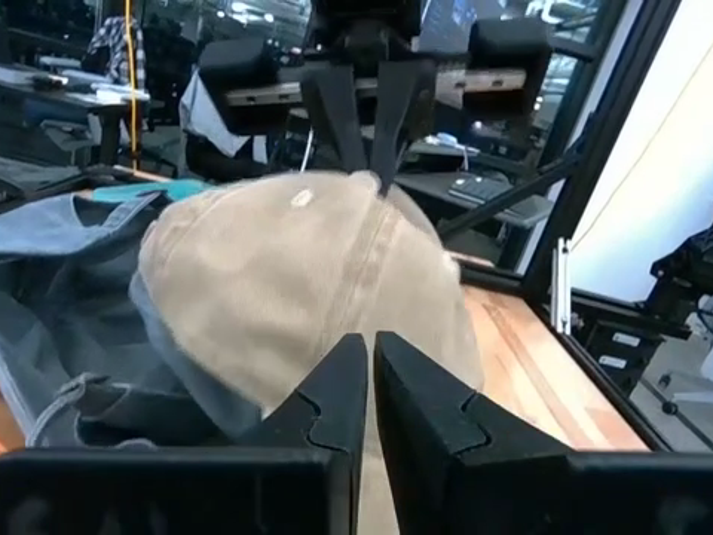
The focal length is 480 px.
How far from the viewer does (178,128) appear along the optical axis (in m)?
3.388

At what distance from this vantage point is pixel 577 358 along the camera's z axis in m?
0.639

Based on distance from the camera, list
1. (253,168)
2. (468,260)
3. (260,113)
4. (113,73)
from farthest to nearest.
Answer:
(253,168), (113,73), (468,260), (260,113)

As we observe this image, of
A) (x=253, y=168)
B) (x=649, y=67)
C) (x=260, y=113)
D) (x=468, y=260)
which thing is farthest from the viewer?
(x=253, y=168)

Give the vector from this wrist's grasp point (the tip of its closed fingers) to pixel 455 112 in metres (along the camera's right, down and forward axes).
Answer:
(0.056, -0.114, 0.185)

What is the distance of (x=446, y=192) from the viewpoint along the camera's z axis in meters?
1.212

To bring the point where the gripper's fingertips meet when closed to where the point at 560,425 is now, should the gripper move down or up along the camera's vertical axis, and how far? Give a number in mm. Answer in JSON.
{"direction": "down", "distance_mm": 132}

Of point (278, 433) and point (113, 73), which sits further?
point (113, 73)

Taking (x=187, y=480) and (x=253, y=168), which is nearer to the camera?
(x=187, y=480)

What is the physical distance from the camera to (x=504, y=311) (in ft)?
2.403

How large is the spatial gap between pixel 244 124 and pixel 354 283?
0.184m

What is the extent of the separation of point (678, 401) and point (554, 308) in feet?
8.238

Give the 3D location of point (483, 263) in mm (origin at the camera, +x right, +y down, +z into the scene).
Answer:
(220, -6, 857)

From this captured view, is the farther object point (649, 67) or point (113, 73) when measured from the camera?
point (113, 73)

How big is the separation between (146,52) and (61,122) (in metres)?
1.203

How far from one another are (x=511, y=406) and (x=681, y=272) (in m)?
0.533

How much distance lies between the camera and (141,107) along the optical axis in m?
2.375

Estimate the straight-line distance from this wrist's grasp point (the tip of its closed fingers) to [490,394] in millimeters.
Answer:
413

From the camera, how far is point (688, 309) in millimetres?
834

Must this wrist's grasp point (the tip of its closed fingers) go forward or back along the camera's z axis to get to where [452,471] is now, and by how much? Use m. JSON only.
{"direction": "back", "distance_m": 0.048}

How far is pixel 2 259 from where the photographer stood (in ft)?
0.860

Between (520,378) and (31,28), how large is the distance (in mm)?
3902

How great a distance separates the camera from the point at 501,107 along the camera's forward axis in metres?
0.289

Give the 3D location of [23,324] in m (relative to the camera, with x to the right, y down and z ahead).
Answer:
(-0.199, 0.034, 0.272)

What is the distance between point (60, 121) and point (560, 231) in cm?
236.1

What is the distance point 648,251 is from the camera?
3.451 metres

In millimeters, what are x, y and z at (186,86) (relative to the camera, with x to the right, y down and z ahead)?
(-1213, -1284, 3351)
